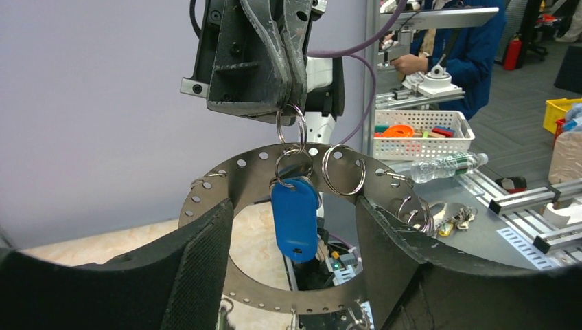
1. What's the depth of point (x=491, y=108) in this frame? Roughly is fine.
Its depth is about 302 cm.
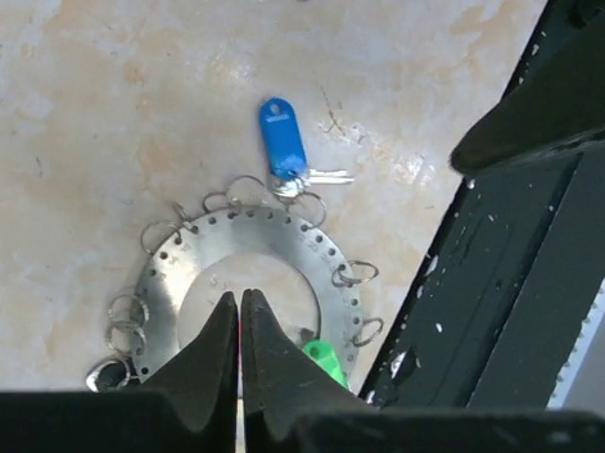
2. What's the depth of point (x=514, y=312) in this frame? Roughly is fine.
Its depth is about 37 cm.
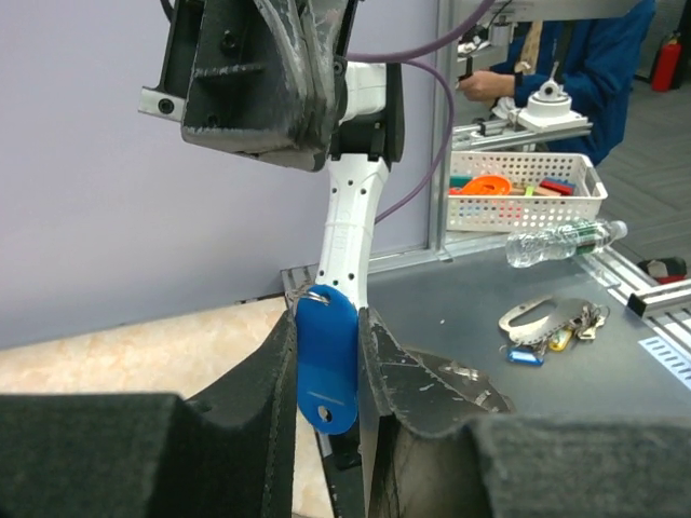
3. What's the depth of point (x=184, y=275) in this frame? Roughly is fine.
Its depth is about 81 cm.
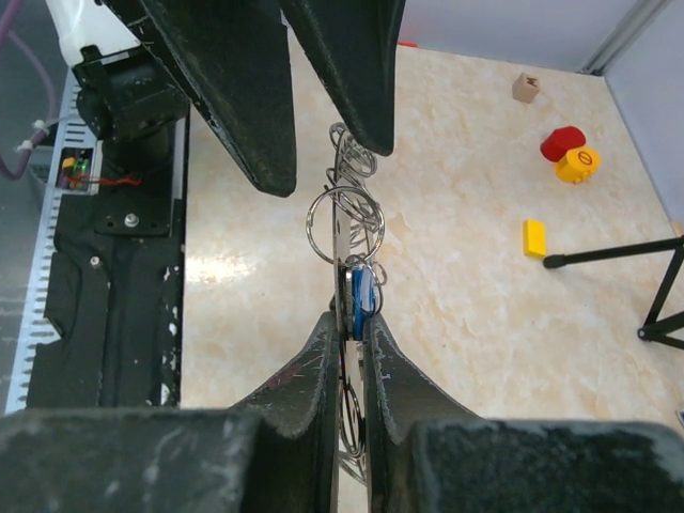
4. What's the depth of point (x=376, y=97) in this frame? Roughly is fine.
Its depth is about 11 cm.
